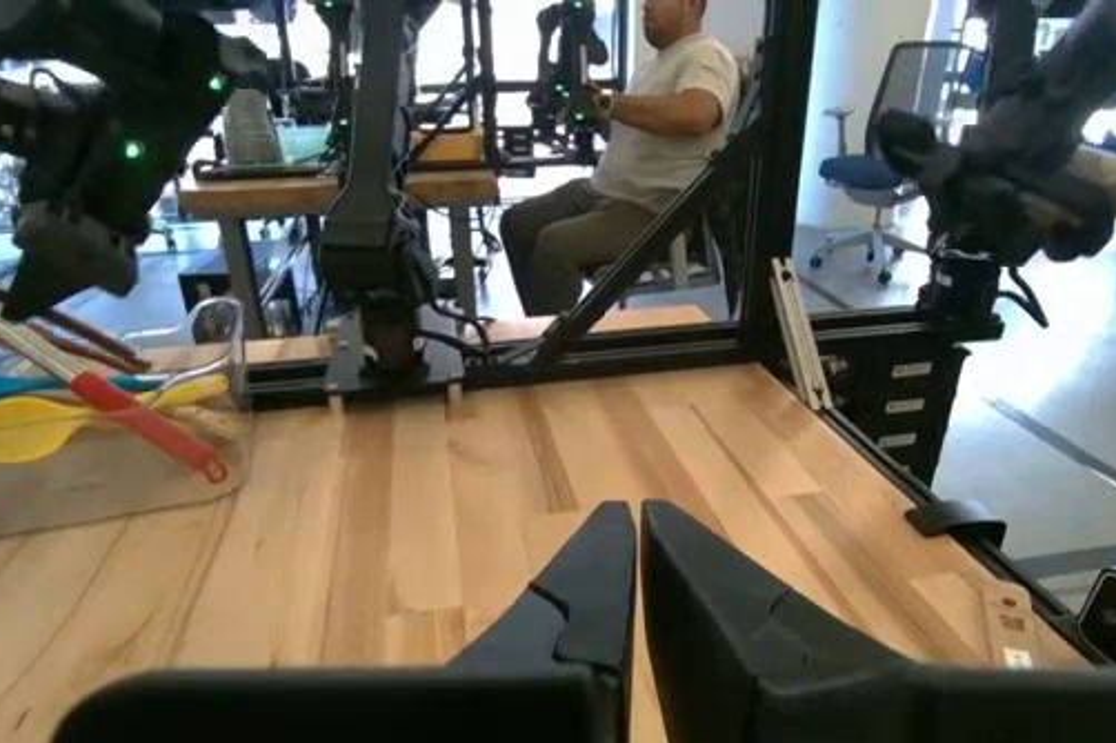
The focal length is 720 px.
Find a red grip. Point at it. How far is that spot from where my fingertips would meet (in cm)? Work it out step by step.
Where the fingertips would meet: pixel (640, 533), depth ≈ 11.0 cm
Red grip: pixel (161, 432), depth ≈ 51.6 cm
Forward = object depth − fingertip depth = 51.6 − 11.0 = 40.6 cm
Right of the fingertips ≈ -30.8 cm
Down from the fingertips ≈ -0.1 cm
Distance = √(forward² + right² + down²) = √(40.6² + (-30.8)² + (-0.1)²) = 51.0 cm
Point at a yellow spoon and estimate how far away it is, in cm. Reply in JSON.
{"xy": [18, 430], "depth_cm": 47.1}
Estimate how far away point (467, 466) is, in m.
0.56
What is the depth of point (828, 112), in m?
3.85
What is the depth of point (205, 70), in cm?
40.3
